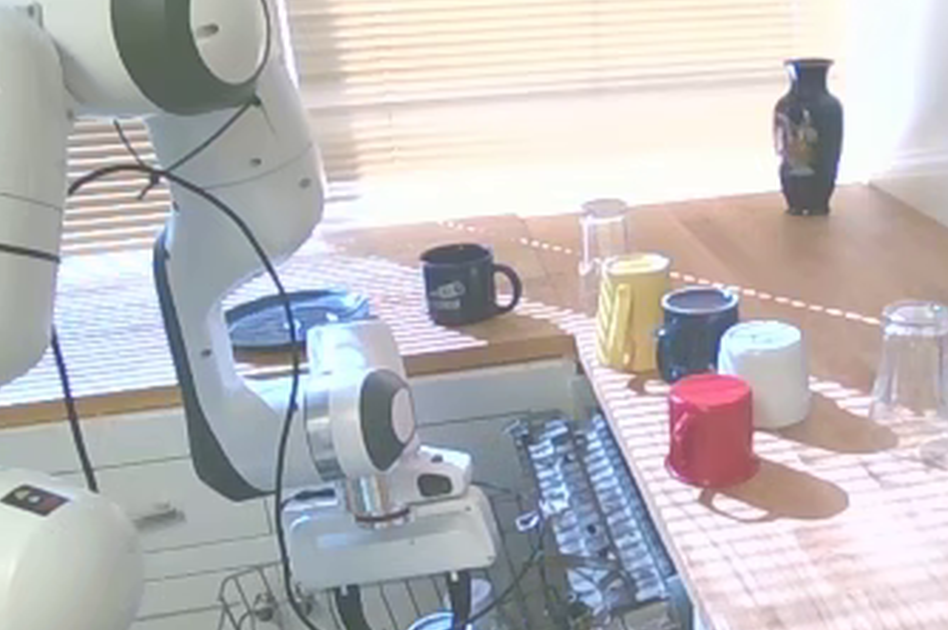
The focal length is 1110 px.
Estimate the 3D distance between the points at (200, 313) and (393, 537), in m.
0.312
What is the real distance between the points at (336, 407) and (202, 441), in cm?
11.1
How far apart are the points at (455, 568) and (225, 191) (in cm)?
45.3
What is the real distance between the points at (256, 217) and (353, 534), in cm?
38.6
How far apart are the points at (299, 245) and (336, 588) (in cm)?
40.4
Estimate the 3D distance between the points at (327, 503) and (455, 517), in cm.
12.6
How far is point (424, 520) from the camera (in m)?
1.054
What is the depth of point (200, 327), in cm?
85.3
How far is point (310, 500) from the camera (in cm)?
106.8
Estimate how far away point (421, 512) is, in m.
1.042
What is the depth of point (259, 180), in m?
0.764
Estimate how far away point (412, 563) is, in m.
1.062
